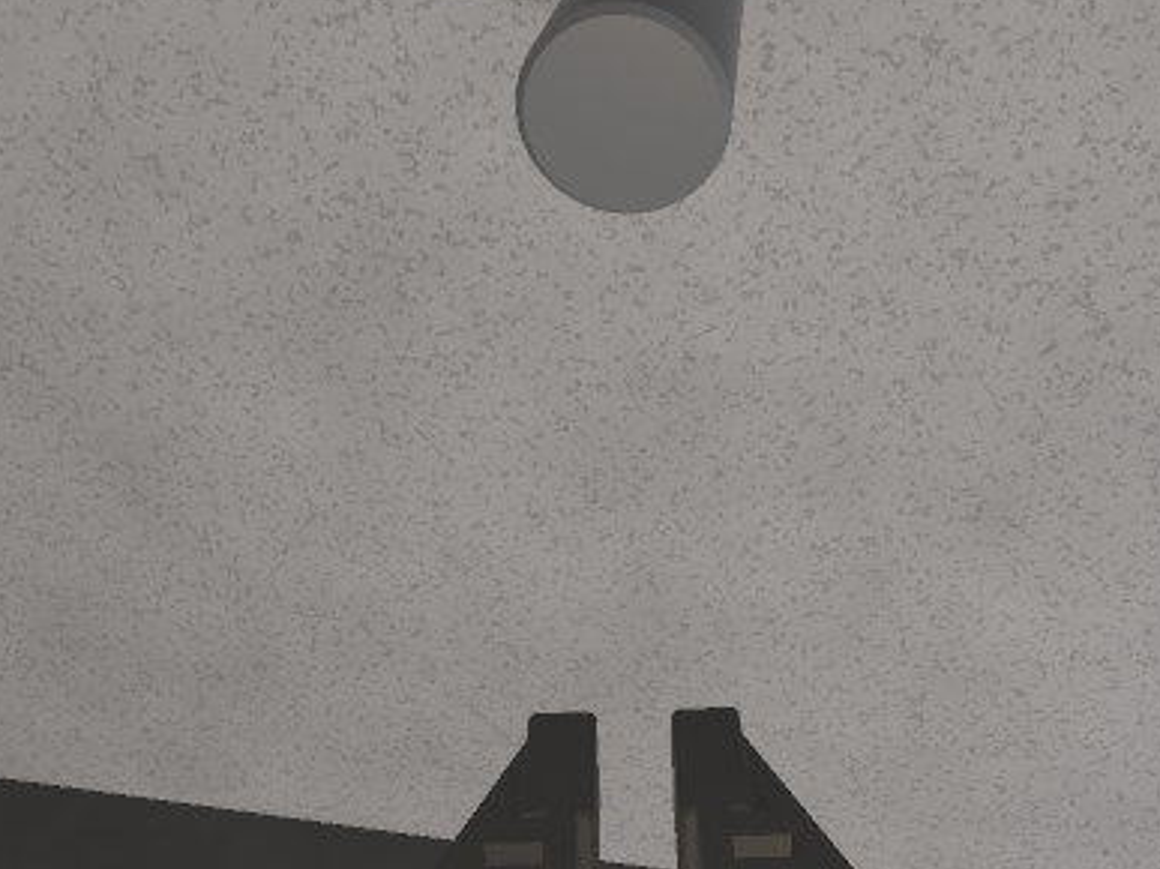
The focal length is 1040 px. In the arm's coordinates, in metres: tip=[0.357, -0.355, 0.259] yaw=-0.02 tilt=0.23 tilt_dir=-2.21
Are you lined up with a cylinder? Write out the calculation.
Cylinder: pixel (639, 58)
Where the gripper would land: (709, 181)
Gap right in the image ≈ -0.007 m
Gap up in the image ≈ 0.057 m
Image right, in the arm's axes = (cos(yaw), sin(yaw)) = (cos(-0.02), sin(-0.02)) = (1.000, -0.020)
Image up, in the arm's axes = (-sin(yaw), cos(yaw)) = (0.020, 1.000)
Move = gap right · image right + gap up · image up = -0.007 · (1.000, -0.020) + 0.057 · (0.020, 1.000) = (-0.006, 0.057) m
Goal = tip + move = (0.357, -0.355) + (-0.006, 0.057) = (0.351, -0.298) m
Distance to move = √((-0.006)² + 0.057²) = 0.057 m
Lined up (within 0.02 m)? 0.057 ≥ 0.02, so no
